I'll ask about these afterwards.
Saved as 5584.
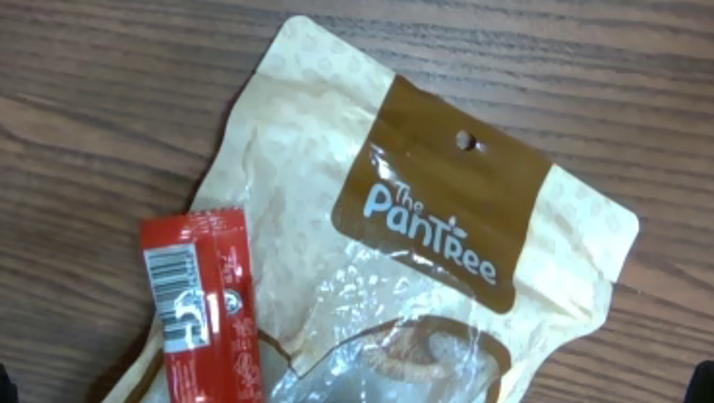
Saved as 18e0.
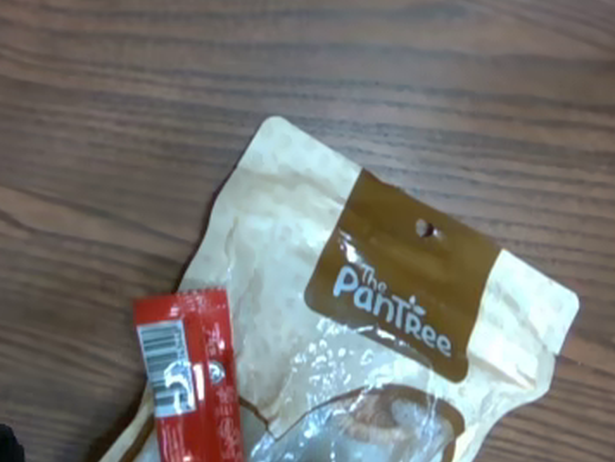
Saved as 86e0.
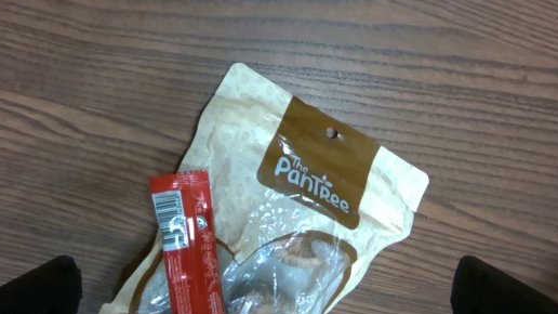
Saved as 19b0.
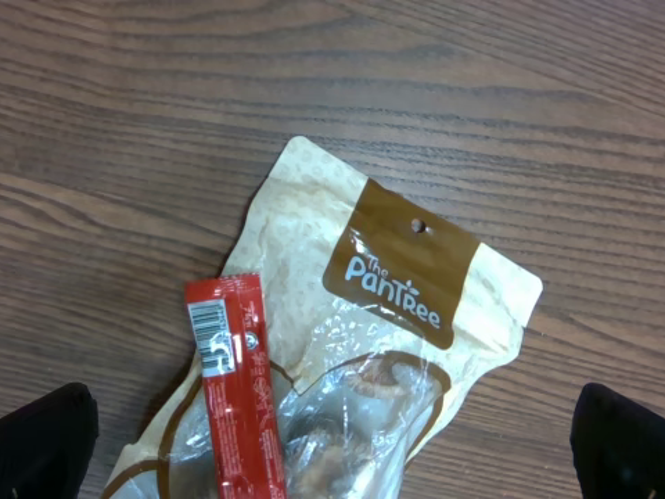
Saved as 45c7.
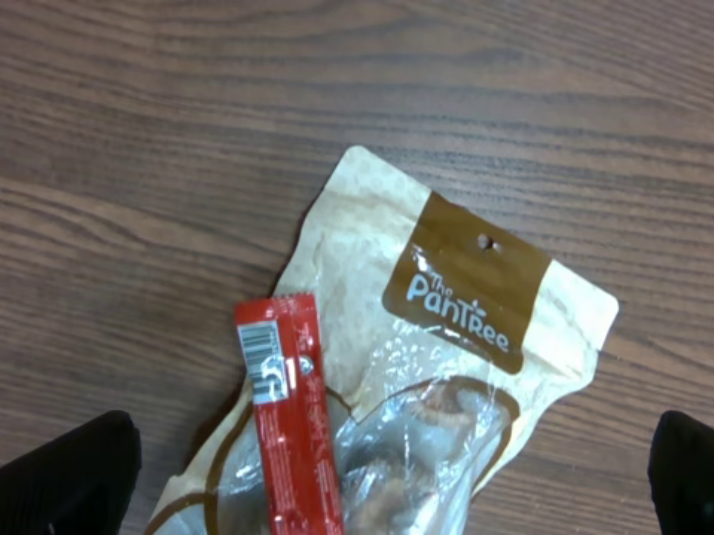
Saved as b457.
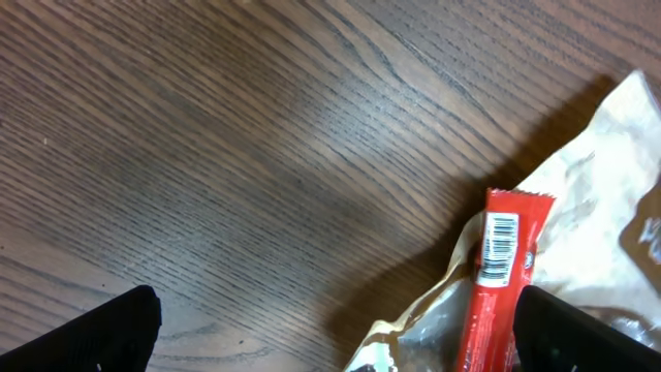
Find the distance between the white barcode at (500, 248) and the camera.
14.4cm
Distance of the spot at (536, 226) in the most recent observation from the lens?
14.7cm
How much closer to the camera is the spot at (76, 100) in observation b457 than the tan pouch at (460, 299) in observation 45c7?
7.1cm
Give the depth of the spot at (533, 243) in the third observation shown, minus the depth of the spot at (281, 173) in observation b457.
11.6cm
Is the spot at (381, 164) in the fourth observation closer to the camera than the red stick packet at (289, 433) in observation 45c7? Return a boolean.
false
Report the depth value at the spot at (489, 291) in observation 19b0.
23.3cm
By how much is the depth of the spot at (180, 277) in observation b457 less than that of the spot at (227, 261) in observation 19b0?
4.6cm
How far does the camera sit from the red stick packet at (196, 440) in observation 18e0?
19.0cm
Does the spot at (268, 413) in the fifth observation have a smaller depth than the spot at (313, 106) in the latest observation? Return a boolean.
false
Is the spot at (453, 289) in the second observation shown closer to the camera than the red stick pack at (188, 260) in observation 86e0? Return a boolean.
false
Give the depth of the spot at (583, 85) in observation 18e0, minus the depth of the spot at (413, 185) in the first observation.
3.3cm
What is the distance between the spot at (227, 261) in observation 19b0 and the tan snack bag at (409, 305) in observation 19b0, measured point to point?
8.6cm
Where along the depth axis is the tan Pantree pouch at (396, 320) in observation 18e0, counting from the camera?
20.5cm
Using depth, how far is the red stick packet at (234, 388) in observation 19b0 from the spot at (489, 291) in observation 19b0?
13.5cm
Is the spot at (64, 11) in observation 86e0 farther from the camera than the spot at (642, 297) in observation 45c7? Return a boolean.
false
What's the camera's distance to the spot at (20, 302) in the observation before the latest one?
21.5cm
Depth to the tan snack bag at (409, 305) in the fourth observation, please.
20.9cm
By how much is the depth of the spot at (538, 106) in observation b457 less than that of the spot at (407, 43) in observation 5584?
6.7cm
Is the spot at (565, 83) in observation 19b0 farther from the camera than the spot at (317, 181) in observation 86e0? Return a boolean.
true
